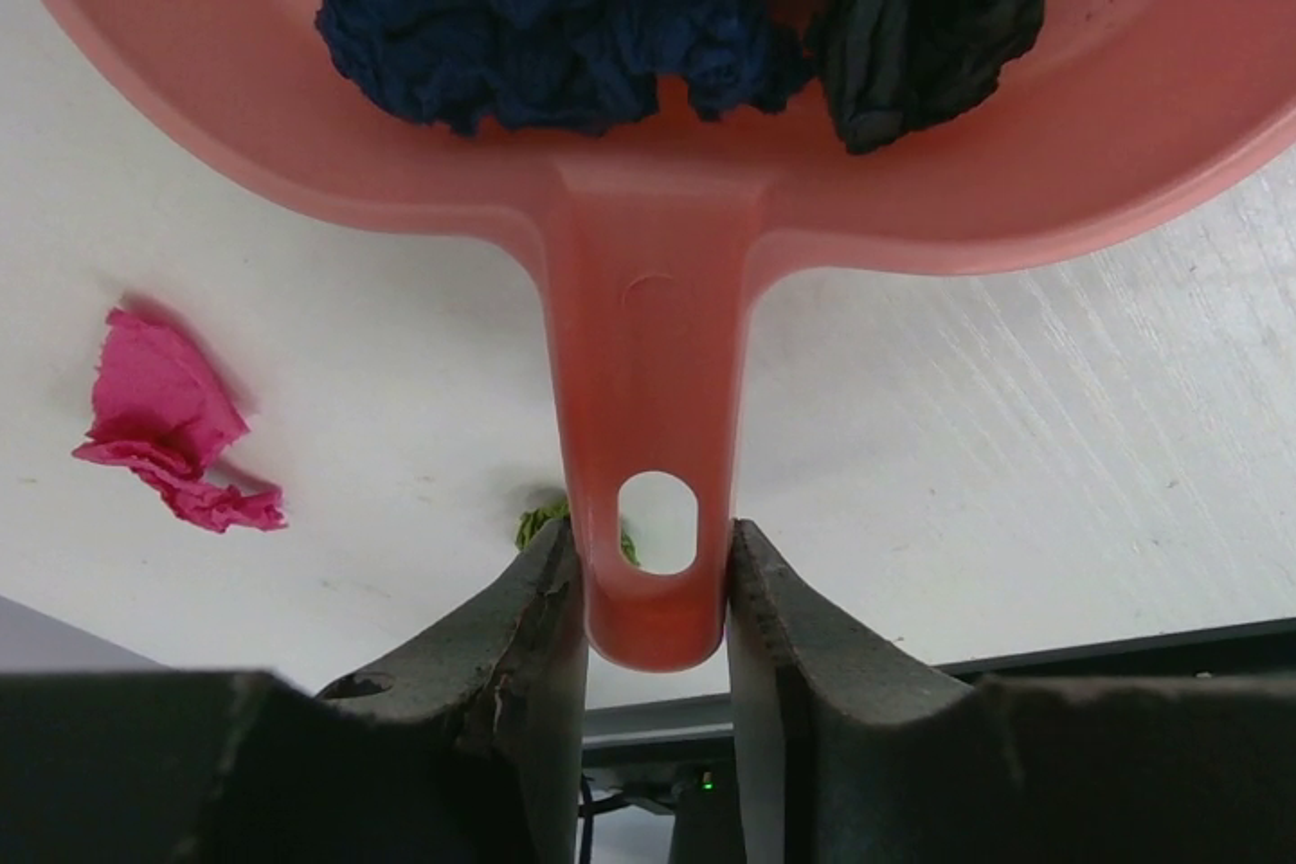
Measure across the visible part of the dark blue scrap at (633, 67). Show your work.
True size ≈ 5.8 cm
Edge pixels: (335, 67), (810, 67)
Apparent size = 810 - 335 = 475 px
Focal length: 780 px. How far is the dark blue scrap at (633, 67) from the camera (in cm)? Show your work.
Depth = focal length * true size / apparent size = 780 * 5.8 / 475 = 9.5 cm
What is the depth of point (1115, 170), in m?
0.08
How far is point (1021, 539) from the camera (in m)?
0.18
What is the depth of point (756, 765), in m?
0.09
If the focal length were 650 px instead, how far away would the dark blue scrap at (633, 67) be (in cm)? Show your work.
Depth = focal length * true size / apparent size = 650 * 5.8 / 475 = 7.9 cm
